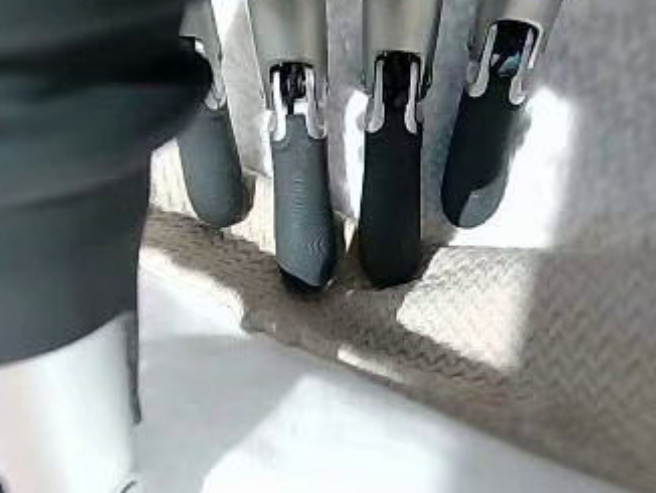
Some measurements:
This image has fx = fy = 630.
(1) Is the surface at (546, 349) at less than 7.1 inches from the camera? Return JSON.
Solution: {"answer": true}
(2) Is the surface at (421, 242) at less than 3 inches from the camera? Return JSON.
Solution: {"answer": false}
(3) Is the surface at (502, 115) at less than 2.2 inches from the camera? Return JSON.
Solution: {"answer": false}
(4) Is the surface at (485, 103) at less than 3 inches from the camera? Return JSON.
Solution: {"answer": false}
